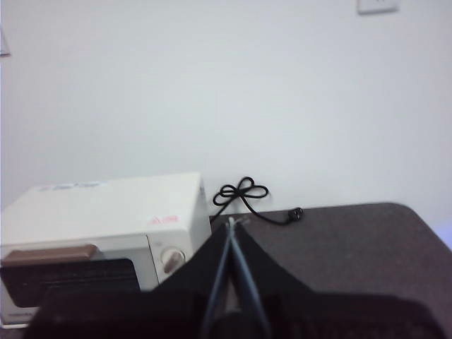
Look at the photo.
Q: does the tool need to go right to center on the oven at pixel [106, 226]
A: no
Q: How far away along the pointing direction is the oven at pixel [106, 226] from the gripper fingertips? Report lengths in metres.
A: about 0.318 metres
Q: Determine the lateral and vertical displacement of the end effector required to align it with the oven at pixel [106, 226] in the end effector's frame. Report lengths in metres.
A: 0.195 metres to the left / 0.193 metres down
